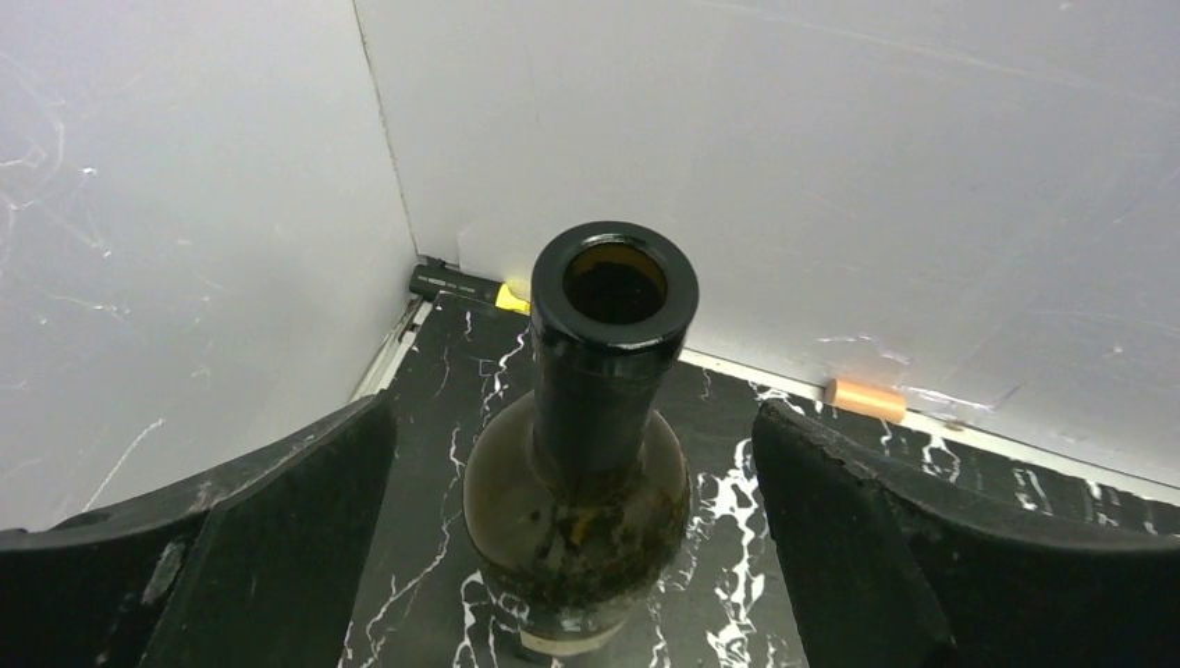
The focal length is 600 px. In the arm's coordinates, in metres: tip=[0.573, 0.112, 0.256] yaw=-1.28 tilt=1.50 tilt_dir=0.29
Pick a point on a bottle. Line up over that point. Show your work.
Bottle: pixel (575, 476)
Where the gripper would land: (569, 411)
Offset right in the image ≈ 0.002 m
Offset up in the image ≈ -0.014 m
Image right, in the arm's axes = (cos(yaw), sin(yaw)) = (cos(-1.28), sin(-1.28)) = (0.287, -0.958)
Image up, in the arm's axes = (-sin(yaw), cos(yaw)) = (0.958, 0.287)
Move = offset right × image right + offset up × image up = 0.002 × (0.287, -0.958) + (-0.014) × (0.958, 0.287) = (-0.013, -0.006) m
Target = tip + move = (0.573, 0.112) + (-0.013, -0.006) = (0.560, 0.106) m
Length of the move = √((-0.013)² + (-0.006)²) = 0.014 m
Already lined up (within 0.02 m)? 0.014 < 0.02, so yes
